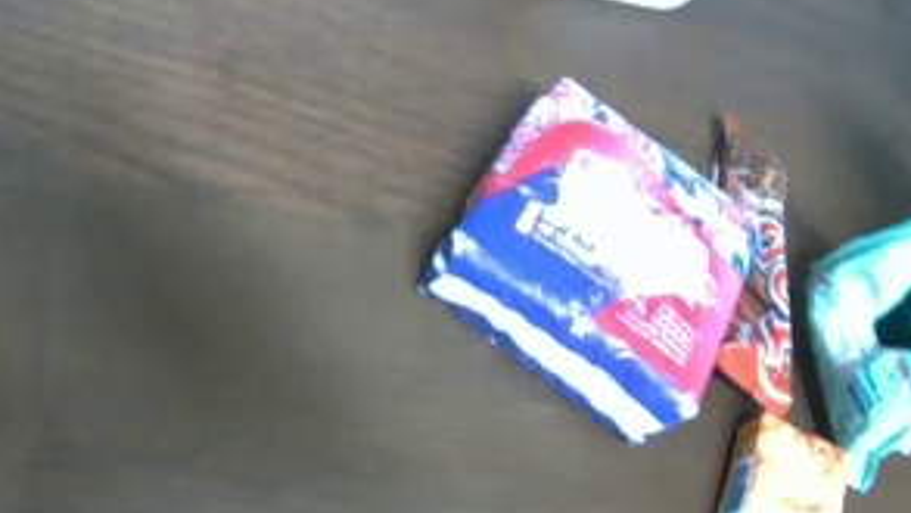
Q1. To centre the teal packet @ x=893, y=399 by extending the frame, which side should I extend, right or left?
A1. Right

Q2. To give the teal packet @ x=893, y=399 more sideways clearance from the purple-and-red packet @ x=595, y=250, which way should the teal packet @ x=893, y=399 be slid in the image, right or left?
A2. Right

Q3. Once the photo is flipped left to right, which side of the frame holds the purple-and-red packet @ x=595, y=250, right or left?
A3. Left

